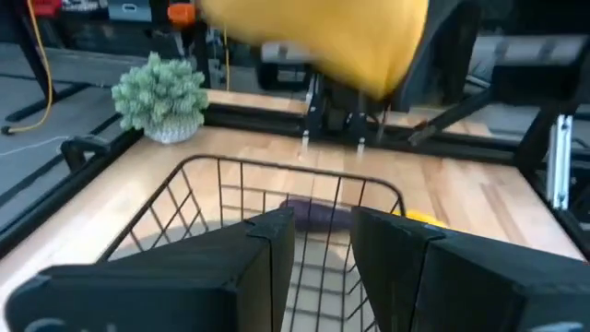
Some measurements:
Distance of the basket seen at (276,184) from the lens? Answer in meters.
Depth: 0.500 meters.
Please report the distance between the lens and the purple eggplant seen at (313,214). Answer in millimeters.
I'd estimate 395 millimeters.
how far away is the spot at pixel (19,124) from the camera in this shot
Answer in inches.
85.1 inches from the camera.
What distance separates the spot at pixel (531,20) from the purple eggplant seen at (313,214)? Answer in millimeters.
297 millimeters
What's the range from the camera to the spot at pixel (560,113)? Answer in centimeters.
54.2 centimeters, roughly.
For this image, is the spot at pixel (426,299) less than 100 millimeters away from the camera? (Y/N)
Y
